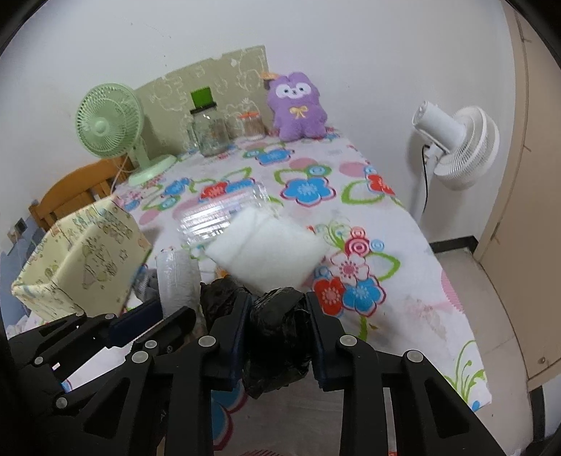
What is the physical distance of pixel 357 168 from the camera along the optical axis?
1.184ft

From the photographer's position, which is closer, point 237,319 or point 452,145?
point 237,319

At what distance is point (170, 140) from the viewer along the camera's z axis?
2.130 feet

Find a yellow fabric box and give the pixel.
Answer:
[82, 261]

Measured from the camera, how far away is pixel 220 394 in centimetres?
12.9

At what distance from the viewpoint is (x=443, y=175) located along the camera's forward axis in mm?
509

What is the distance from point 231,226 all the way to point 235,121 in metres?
0.556

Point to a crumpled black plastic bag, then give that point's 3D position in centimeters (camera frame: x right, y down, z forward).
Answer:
[279, 321], at (-0.1, 4.0, 9.1)

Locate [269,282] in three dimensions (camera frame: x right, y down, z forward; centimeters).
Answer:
(-0.8, 4.0, 15.9)

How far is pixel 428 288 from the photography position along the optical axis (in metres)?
0.168

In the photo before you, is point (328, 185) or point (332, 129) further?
point (332, 129)

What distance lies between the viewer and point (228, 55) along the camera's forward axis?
49.3 cm

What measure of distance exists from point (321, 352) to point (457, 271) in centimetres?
127.1

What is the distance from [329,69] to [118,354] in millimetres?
770

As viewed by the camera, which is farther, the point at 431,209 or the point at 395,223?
the point at 431,209

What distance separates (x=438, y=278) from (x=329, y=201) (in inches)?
6.80

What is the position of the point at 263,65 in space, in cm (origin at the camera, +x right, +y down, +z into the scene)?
(-4.7, -47.4, 52.1)

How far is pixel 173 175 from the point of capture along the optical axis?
511 millimetres

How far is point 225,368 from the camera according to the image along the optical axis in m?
0.064
